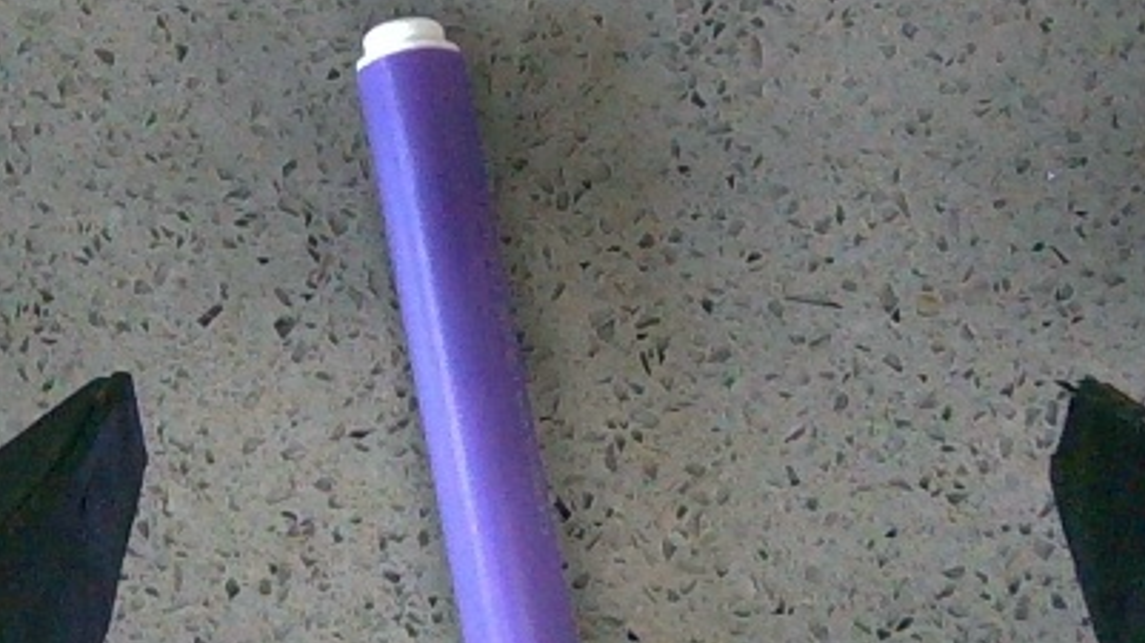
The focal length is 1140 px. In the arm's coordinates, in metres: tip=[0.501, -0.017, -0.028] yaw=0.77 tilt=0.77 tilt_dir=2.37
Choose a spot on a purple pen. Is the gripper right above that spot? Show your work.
Purple pen: pixel (475, 430)
Spot straight below the gripper: (553, 442)
Offset right in the picture ≈ -0.011 m
Offset up in the picture ≈ 0.001 m
Picture right, in the arm's axes = (cos(yaw), sin(yaw)) = (cos(0.77), sin(0.77)) = (0.718, 0.696)
Picture up, in the arm's axes = (-sin(yaw), cos(yaw)) = (-0.696, 0.718)
Move = offset right × picture right + offset up × picture up = -0.011 × (0.718, 0.696) + 0.001 × (-0.696, 0.718) = (-0.009, -0.007) m
Target = tip + move = (0.501, -0.017) + (-0.009, -0.007) = (0.492, -0.024) m
Distance to move = √((-0.009)² + (-0.007)²) = 0.011 m
Lined up (within 0.02 m)? 0.011 < 0.02, so yes
